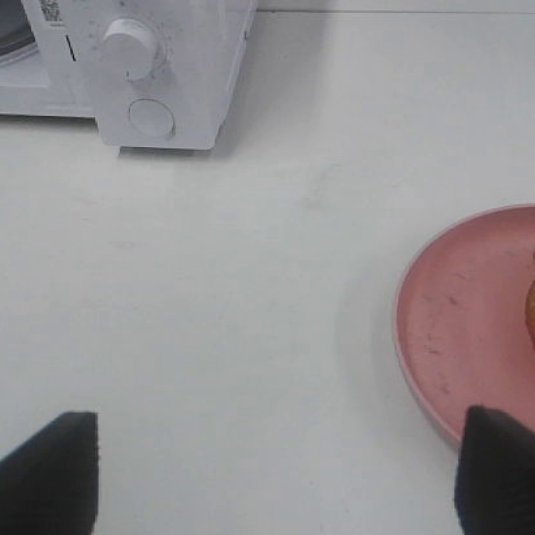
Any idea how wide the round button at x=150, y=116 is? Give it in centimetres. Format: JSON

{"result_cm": 3.3}

